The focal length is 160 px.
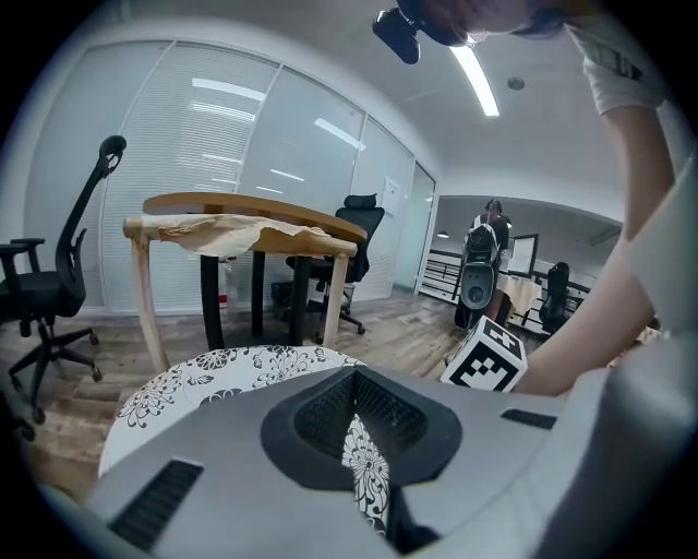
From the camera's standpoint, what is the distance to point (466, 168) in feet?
7.676

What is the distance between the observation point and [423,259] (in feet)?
9.816

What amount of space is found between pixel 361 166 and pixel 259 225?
1.865 metres

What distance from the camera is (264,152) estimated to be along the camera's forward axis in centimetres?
104.5

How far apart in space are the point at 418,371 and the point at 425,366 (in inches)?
4.27

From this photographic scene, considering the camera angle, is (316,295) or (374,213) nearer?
(374,213)

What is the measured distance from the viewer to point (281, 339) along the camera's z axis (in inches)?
41.40

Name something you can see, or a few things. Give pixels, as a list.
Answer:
- printed cushion (207, 378)

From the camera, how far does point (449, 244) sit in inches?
118.09

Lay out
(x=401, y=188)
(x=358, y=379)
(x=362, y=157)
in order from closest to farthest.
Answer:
(x=358, y=379) → (x=362, y=157) → (x=401, y=188)

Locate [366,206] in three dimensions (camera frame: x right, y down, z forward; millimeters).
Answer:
(155, -687, 1432)

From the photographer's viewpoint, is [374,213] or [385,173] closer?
[374,213]

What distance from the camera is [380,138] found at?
5.462 ft

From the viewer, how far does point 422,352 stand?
46.95 inches

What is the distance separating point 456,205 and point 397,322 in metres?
2.853

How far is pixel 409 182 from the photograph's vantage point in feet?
7.237

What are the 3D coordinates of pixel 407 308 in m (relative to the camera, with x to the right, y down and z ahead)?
(0.790, 0.375, 2.185)

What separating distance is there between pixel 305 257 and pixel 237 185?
97.2cm
